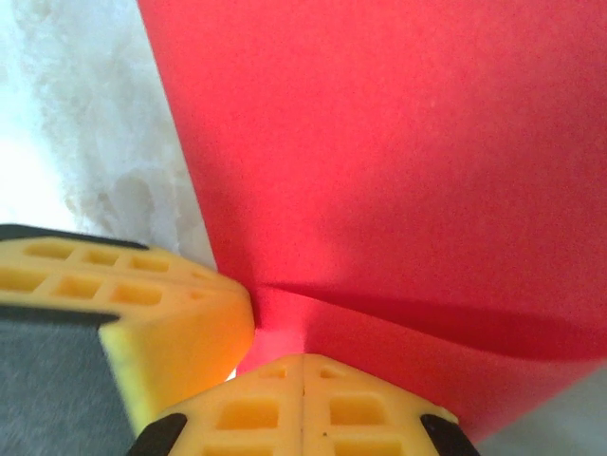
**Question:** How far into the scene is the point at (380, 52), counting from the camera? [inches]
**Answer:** ~2.5in.

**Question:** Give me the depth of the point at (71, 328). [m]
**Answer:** ~0.067m.

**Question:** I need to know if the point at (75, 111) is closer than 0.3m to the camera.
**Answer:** Yes.

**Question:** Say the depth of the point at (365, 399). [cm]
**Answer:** ~7.0cm.

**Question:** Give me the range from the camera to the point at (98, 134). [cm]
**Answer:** ~13.1cm.

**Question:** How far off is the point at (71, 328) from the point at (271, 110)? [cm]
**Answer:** ~5.8cm.

